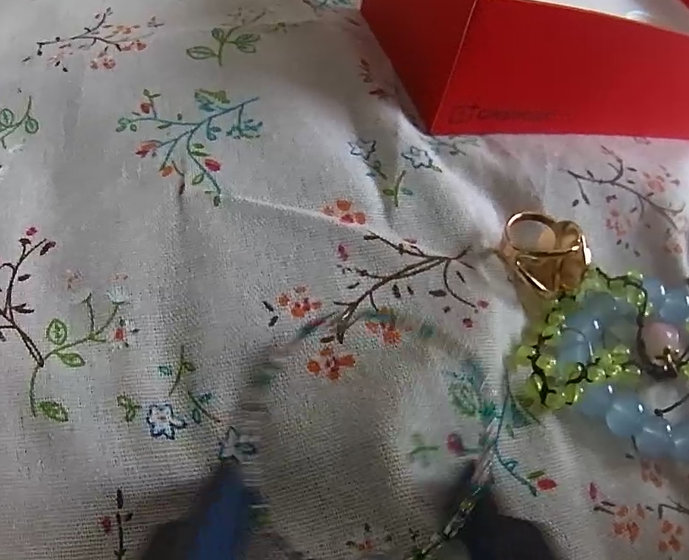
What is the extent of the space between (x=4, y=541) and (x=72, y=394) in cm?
3.9

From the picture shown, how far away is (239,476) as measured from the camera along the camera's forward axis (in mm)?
107

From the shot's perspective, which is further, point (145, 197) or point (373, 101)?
point (373, 101)

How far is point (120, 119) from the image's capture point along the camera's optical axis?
0.531 ft

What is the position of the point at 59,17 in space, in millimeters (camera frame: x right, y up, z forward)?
(-126, 120, 195)

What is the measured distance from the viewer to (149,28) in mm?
190

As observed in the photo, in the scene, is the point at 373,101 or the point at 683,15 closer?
the point at 373,101

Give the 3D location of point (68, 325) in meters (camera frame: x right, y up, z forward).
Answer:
(-0.069, -0.010, 0.122)

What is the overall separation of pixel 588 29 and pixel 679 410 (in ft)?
0.414

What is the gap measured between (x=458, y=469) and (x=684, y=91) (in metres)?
0.187

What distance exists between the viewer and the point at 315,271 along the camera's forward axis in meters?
0.139

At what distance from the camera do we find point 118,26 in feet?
0.625

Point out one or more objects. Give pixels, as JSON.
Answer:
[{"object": "green beaded bracelet", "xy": [472, 487]}]

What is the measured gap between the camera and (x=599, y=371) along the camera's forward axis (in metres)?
0.136

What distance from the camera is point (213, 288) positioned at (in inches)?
5.22

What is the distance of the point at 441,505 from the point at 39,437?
0.309 ft

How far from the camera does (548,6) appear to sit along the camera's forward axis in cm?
14.3

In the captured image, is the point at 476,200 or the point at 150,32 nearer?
the point at 476,200
